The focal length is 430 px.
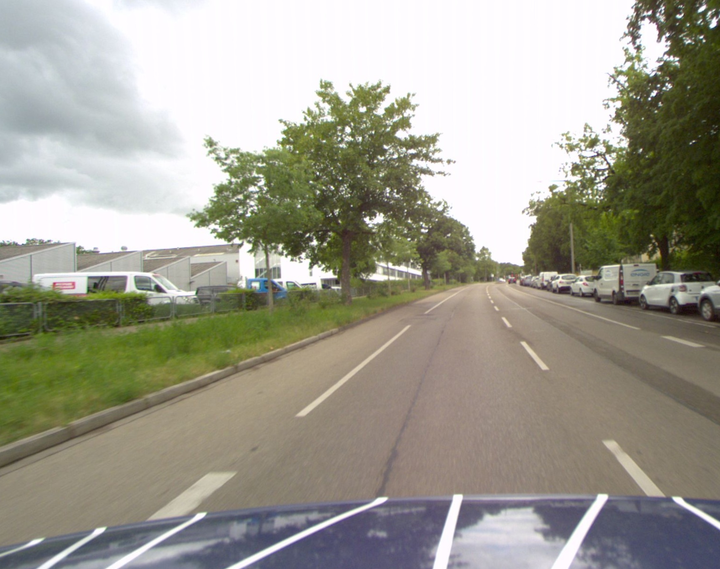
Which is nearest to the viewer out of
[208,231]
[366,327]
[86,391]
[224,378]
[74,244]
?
[86,391]

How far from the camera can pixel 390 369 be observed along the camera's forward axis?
8.12 m

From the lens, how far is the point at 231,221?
44.9 feet

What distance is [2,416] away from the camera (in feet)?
20.0

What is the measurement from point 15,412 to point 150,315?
1113 cm

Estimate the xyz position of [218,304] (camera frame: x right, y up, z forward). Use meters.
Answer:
(-5.97, -0.89, 21.33)

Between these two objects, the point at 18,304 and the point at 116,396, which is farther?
the point at 18,304

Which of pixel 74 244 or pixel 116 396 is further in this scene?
pixel 74 244

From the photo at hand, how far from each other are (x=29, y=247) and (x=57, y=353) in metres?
59.1

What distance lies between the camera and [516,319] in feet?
52.3

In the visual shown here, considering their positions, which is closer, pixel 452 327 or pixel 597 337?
pixel 597 337

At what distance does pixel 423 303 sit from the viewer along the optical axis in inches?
1094

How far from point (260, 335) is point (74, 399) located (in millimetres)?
5146

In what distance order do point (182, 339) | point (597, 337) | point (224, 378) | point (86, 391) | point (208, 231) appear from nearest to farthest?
1. point (86, 391)
2. point (224, 378)
3. point (182, 339)
4. point (597, 337)
5. point (208, 231)

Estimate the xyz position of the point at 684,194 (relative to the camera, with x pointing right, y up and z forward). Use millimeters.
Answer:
(13190, 3704, 14939)

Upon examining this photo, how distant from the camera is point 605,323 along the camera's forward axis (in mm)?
13091

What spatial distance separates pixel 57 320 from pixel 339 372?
394 inches

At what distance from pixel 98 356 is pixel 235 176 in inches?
247

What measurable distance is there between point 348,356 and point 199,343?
10.6 ft

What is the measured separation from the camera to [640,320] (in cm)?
1331

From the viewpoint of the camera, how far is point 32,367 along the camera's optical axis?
857 cm

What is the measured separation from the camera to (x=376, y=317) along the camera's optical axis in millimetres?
18713

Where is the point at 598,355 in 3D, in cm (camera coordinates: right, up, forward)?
(503, -150, 815)
